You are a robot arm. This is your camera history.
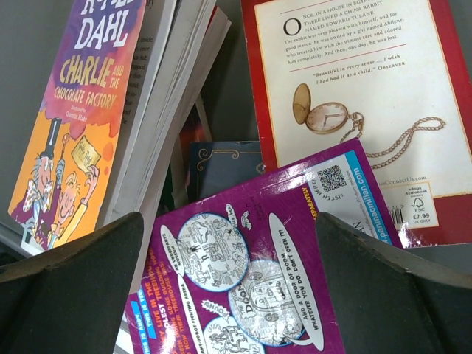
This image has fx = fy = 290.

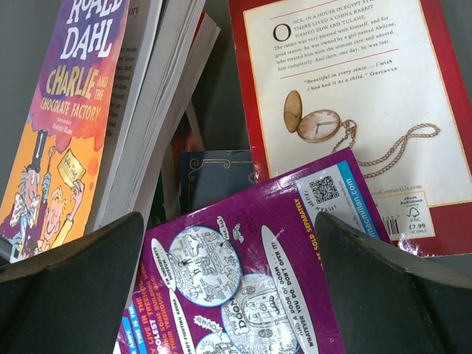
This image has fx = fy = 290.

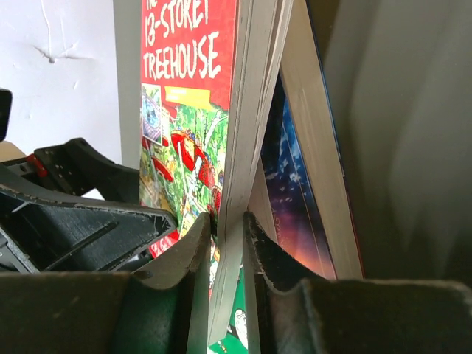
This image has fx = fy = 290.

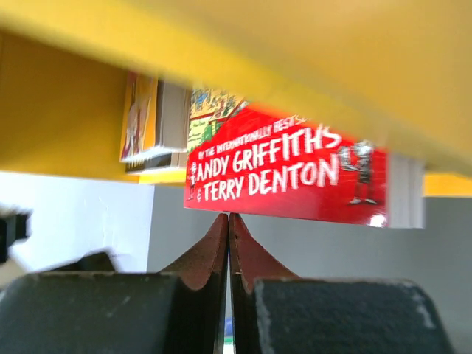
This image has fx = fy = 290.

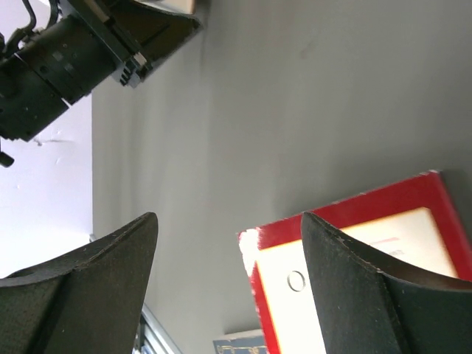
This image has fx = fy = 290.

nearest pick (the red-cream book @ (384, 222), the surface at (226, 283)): the red-cream book @ (384, 222)
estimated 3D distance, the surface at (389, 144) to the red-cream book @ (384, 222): 4.8 cm
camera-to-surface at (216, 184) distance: 31.5 cm
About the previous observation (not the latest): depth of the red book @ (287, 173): 10.3 cm
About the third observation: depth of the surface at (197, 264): 8.3 cm
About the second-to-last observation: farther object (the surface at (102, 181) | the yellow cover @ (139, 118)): the surface at (102, 181)
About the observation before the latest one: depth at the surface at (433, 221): 26.8 cm
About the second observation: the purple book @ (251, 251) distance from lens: 16.9 cm
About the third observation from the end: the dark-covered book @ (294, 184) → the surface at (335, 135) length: 3.5 cm
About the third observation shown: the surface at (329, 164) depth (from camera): 13.6 cm
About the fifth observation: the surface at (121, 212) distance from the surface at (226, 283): 35.1 cm
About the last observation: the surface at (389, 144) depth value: 17.2 cm
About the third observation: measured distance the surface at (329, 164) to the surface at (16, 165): 22.1 cm
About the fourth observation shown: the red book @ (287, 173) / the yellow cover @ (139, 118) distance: 21.4 cm
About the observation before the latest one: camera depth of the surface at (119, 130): 34.2 cm
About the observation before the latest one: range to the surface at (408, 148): 7.7 cm
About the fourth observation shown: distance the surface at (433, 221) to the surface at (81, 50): 40.0 cm
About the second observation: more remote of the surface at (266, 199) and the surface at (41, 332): the surface at (266, 199)
